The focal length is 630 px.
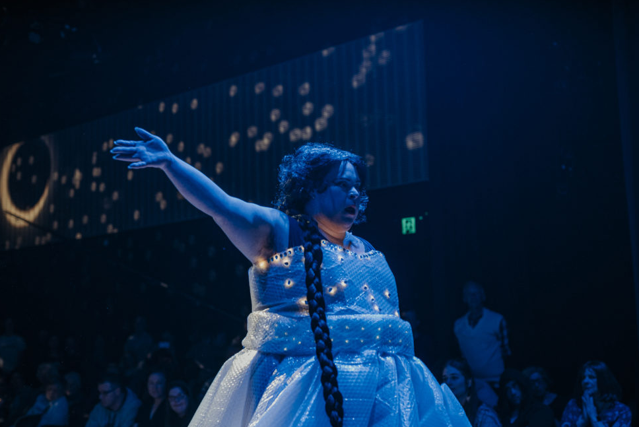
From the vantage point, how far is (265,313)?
149cm

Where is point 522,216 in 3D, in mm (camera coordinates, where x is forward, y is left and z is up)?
(4887, -1567, -20)

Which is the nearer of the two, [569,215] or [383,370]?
[383,370]

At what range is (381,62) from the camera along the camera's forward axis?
5336 mm

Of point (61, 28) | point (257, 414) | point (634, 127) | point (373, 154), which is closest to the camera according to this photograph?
point (257, 414)

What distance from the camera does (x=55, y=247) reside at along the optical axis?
24.0ft

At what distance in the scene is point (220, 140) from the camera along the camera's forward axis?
636cm

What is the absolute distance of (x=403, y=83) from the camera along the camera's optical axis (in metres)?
5.22

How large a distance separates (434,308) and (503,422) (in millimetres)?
1740

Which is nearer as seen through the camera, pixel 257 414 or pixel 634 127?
pixel 257 414

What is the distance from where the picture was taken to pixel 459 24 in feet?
17.0

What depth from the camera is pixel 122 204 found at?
695cm

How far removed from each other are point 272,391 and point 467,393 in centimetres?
229

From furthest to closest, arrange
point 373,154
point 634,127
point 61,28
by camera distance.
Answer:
point 61,28
point 373,154
point 634,127

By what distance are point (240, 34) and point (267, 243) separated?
533 cm

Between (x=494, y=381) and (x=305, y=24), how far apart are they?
11.9 feet

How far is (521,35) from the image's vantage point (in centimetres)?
498

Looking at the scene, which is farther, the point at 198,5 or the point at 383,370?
the point at 198,5

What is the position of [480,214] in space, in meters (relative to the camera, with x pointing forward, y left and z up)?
(5.02, -1.28, -0.01)

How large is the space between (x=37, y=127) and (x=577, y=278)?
21.3 ft

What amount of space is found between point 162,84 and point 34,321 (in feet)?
9.37

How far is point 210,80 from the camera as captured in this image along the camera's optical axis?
21.6 feet

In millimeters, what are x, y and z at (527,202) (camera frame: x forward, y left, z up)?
(4879, -1605, 81)
